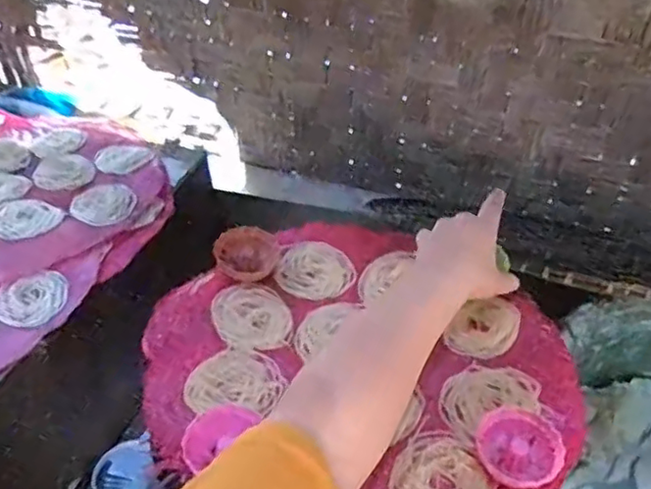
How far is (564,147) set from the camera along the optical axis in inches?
34.47

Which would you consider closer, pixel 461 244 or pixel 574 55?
pixel 461 244

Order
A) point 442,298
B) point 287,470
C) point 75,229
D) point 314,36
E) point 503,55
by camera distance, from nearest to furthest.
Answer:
point 287,470, point 442,298, point 75,229, point 503,55, point 314,36

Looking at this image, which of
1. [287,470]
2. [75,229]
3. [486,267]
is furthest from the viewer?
[75,229]

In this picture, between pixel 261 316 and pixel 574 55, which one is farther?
pixel 574 55

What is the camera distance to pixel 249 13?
0.946 metres

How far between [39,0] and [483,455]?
1.056 meters

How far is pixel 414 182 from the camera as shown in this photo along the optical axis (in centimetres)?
100.5

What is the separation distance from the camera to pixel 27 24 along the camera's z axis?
46.42 inches

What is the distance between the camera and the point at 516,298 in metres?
0.600

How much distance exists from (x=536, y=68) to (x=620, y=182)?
0.693 ft

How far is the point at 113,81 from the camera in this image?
136.0 centimetres

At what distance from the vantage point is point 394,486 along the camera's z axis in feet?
1.475

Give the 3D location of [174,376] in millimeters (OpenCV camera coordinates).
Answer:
(-125, 109, 524)

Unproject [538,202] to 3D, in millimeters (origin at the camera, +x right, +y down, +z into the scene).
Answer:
(322, -63, 938)

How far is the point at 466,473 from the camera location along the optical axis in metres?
0.458

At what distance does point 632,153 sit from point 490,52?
0.790ft

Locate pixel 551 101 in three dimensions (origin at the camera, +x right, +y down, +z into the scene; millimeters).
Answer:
(305, -193, 837)

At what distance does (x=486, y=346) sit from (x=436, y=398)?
0.074 m

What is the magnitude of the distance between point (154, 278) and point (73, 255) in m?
0.089

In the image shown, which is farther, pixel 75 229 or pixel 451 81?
pixel 451 81

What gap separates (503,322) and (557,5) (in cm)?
42.5

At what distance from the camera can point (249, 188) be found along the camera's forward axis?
109.1 cm
